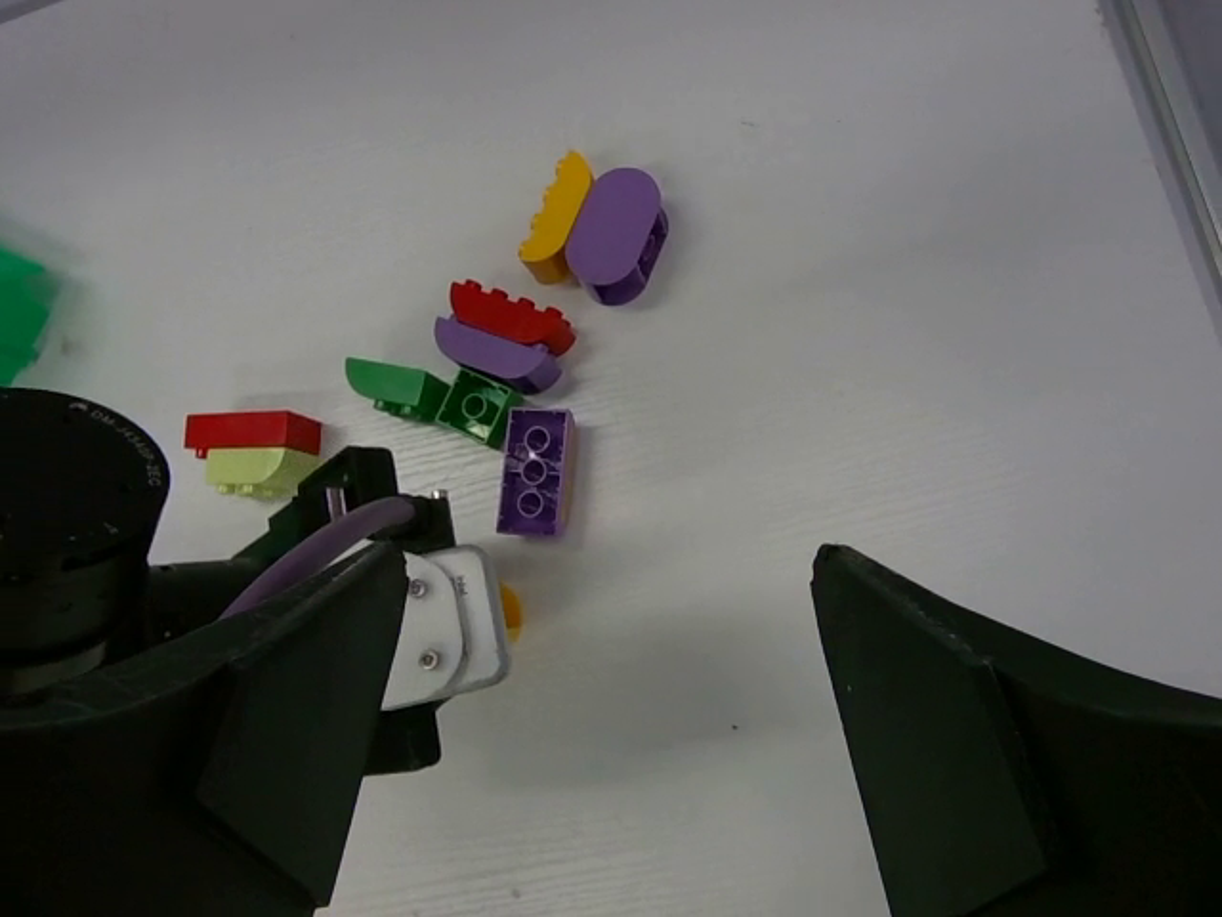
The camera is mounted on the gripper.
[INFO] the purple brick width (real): 0.033 metres.
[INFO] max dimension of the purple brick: 0.063 metres.
